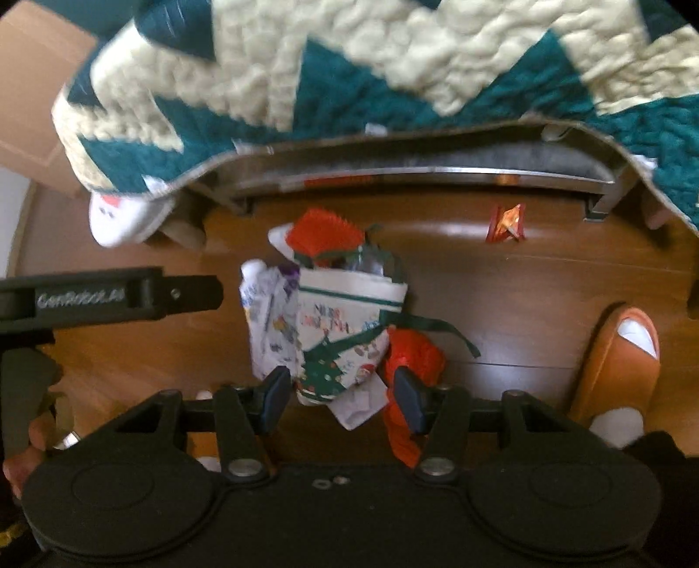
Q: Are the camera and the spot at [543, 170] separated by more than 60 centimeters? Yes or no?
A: no
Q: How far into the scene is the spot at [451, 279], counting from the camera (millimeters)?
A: roughly 428 millimeters
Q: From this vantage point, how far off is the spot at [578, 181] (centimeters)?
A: roughly 28.4 centimeters
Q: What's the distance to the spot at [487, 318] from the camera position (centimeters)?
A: roughly 40.4 centimeters
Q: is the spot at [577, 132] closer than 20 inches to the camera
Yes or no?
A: yes
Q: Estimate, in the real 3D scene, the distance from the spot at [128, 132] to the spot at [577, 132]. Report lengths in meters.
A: roughly 0.511 meters
